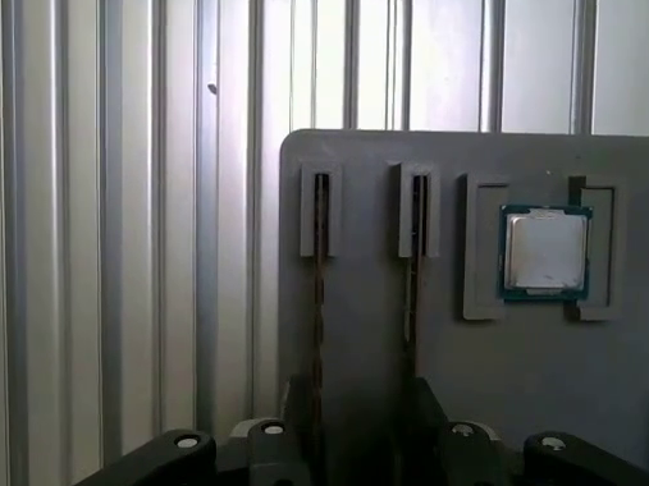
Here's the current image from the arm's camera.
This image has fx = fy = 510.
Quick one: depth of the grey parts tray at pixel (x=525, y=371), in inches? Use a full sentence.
Seen from the camera, the grey parts tray at pixel (x=525, y=371) lies at a depth of 8.3 in.
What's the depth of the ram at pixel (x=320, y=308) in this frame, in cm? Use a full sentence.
The ram at pixel (x=320, y=308) has a depth from the camera of 20.3 cm.
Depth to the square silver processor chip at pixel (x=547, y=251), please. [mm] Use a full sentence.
The estimated depth of the square silver processor chip at pixel (x=547, y=251) from the camera is 197 mm.
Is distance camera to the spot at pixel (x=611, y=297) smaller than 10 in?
yes
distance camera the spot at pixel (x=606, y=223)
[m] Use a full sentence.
Relative to the camera, the spot at pixel (x=606, y=223) sits at a depth of 0.198 m.
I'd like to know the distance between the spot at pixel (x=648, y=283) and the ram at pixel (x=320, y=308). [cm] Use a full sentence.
The real-world distance between the spot at pixel (x=648, y=283) and the ram at pixel (x=320, y=308) is approximately 13.7 cm.
